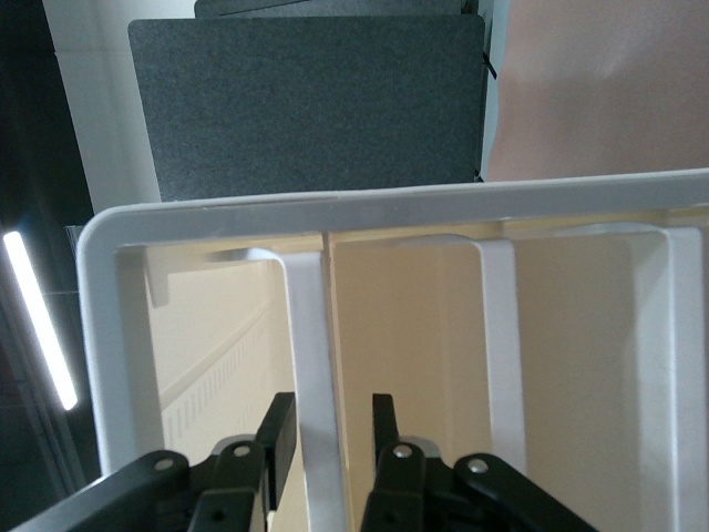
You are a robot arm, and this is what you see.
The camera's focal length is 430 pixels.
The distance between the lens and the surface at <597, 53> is 33.7 centimeters.
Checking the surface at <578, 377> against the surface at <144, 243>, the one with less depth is the surface at <144, 243>.
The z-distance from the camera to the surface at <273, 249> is 14.9 centimeters.
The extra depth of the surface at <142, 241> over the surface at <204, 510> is 4.8 centimeters.
